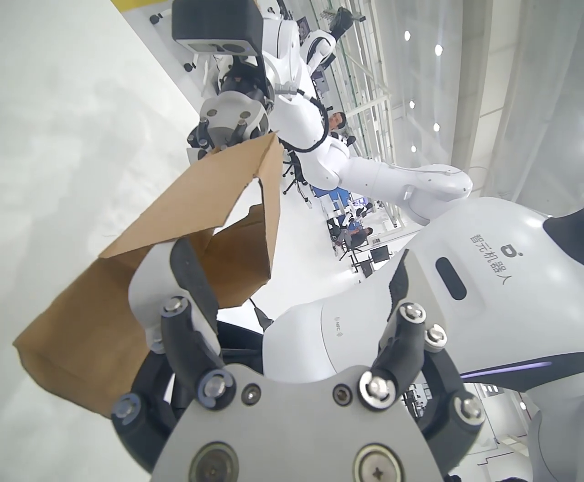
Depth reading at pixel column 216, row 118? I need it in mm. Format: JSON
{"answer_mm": 236}

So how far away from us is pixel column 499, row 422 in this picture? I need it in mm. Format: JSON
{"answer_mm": 4444}

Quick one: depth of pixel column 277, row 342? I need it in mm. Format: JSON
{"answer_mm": 496}

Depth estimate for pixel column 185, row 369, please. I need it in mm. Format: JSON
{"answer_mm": 62}

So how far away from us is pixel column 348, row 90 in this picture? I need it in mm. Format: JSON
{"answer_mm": 5298}

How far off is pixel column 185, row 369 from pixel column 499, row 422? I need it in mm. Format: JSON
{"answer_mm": 7669}

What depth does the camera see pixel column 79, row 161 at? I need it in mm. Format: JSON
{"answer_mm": 260}

